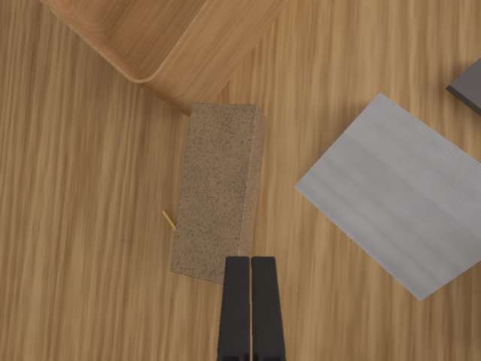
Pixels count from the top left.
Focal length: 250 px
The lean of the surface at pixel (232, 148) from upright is 90 degrees.
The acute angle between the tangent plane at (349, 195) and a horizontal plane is 12 degrees.
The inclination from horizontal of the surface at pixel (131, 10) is 1 degree.
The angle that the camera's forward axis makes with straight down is 17 degrees.
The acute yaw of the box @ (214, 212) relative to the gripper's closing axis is 82 degrees.
